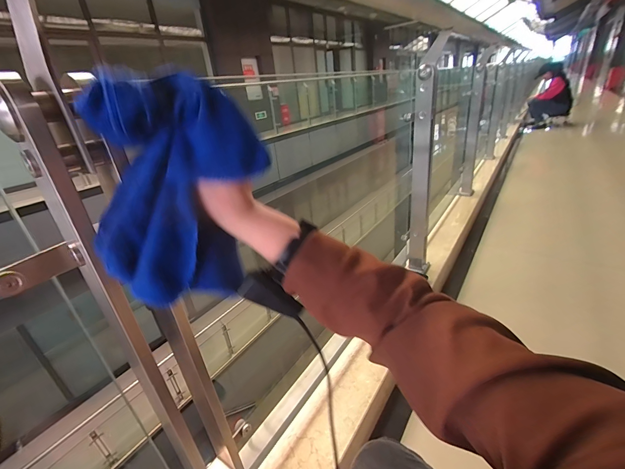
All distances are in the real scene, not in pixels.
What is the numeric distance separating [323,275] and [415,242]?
1.108m

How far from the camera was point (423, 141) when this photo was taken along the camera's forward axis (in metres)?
1.101

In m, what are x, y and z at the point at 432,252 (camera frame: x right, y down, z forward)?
(0.581, 0.087, 1.459)

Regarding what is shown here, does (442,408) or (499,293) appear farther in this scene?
(499,293)

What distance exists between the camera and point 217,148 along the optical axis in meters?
0.268

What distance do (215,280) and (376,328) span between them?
0.168 m

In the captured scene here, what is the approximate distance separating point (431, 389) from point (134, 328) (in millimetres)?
309

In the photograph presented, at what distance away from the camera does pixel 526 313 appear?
155.1cm

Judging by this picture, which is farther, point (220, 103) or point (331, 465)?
point (331, 465)

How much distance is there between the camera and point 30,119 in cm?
23.8

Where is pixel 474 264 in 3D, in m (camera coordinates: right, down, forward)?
(0.893, 0.165, 1.650)

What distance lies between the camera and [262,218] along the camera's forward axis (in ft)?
0.999

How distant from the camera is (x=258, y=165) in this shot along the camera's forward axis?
28.2cm

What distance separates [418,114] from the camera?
105.4 cm

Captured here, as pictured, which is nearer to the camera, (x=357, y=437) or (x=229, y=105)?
(x=229, y=105)

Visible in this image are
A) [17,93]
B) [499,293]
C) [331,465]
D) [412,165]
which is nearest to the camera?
[17,93]

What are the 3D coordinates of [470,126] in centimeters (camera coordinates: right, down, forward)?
(100.7, -68.9, 191.5)

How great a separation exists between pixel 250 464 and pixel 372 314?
2.106 ft

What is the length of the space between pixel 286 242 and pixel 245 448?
66.8 centimetres

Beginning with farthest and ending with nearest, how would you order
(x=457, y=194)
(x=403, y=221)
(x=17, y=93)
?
1. (x=457, y=194)
2. (x=403, y=221)
3. (x=17, y=93)

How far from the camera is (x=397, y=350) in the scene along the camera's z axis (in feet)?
0.936

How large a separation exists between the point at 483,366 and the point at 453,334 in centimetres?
3.2

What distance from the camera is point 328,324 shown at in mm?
316
